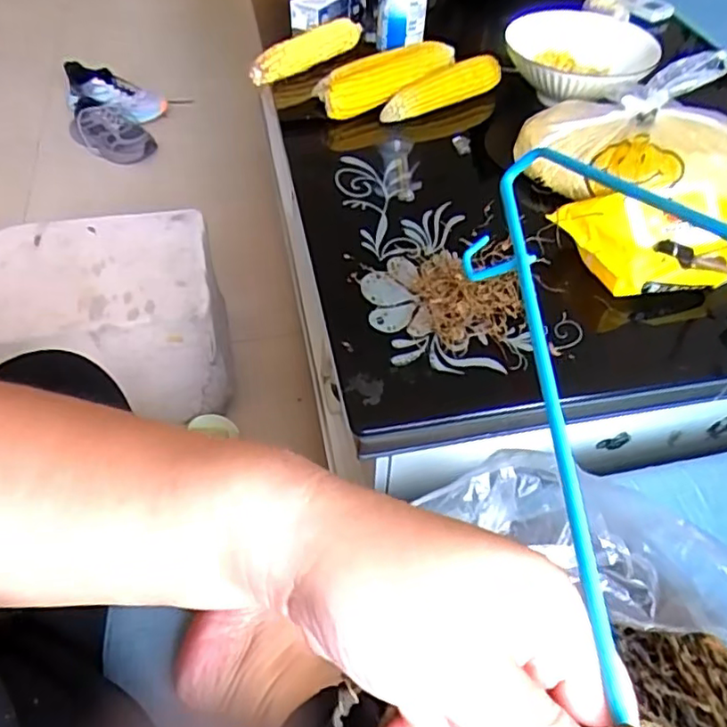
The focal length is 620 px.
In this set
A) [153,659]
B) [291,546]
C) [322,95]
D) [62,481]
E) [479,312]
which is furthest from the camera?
[322,95]

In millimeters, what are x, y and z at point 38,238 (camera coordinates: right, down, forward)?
(-519, -200, 989)

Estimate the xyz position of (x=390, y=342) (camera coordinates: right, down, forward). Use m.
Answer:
(0.024, -0.019, 0.556)

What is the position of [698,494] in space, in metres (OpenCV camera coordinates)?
(0.285, 0.112, 0.528)

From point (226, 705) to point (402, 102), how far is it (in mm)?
679

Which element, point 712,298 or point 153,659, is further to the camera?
point 712,298

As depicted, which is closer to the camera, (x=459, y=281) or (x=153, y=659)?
(x=153, y=659)

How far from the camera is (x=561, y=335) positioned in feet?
1.861

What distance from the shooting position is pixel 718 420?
66.1 centimetres

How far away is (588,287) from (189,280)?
572mm

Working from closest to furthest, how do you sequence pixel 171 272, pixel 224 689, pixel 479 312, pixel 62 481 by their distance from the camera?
1. pixel 62 481
2. pixel 224 689
3. pixel 479 312
4. pixel 171 272

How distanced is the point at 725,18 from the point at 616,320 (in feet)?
2.397

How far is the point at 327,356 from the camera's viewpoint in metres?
0.753

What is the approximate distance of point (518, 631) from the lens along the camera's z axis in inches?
6.47

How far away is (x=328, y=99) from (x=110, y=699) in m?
0.674

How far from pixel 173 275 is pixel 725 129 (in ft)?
2.401

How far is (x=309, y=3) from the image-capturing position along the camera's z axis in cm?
94.8

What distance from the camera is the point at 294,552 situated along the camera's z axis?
17.8 cm

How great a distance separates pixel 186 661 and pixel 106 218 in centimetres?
81.3

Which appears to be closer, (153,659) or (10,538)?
(10,538)

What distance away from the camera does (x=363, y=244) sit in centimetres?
63.8

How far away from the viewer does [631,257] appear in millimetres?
558

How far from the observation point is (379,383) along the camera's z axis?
52.0cm
